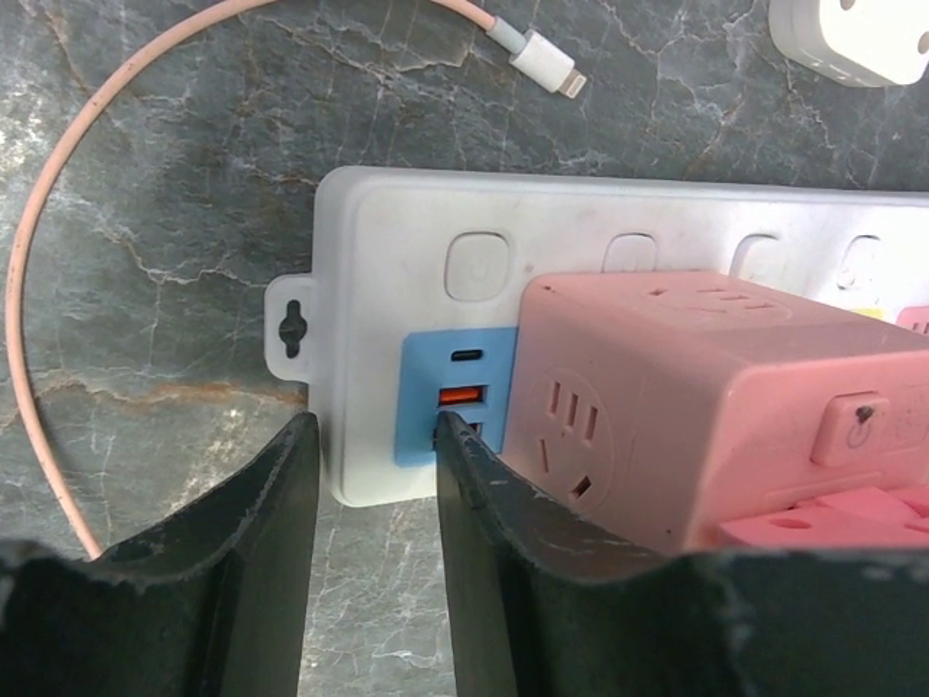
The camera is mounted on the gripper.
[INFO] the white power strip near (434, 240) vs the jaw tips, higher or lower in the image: higher
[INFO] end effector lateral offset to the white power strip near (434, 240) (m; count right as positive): +0.013
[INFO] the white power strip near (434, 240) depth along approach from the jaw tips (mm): 20
